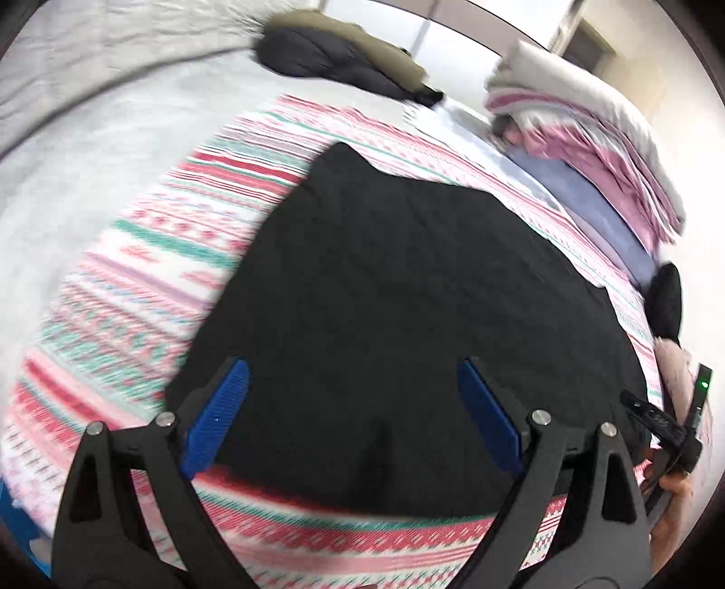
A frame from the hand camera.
Operator: What's the distance to the large black garment at column 407, row 295 from the camera position? A rough figure will do.
Robot: ~23 cm.
Operator: How far away from the viewer does the surface at column 174, row 312 sit? A rough figure will do.
Robot: ~16 cm.
Operator: In three-dimensional space, how far apart are the surface at column 437, row 272 and the large black garment at column 407, row 295? A rough figure will do.
Robot: ~5 cm.
